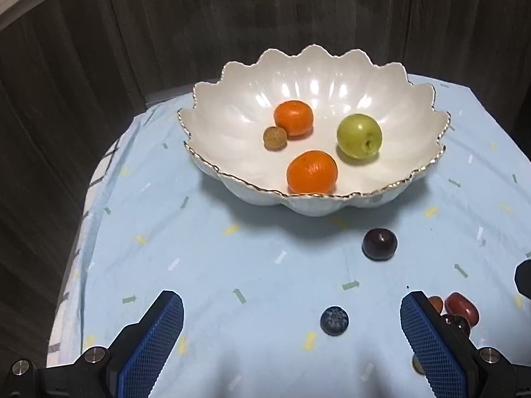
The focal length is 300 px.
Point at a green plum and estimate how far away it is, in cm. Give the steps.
Location: (358, 134)
Opposite edges: (359, 113), (359, 159)
Size in the image = 159 - 113 = 46 px
Real size ≈ 4.7 cm
Depth = focal length * real size / size in the image = 300 * 4.7 / 46 = 30.7 cm
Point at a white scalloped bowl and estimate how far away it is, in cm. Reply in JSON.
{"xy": [229, 116], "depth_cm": 34.7}
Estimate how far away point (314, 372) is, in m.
0.189
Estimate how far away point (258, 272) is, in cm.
24.3
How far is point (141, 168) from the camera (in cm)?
32.9
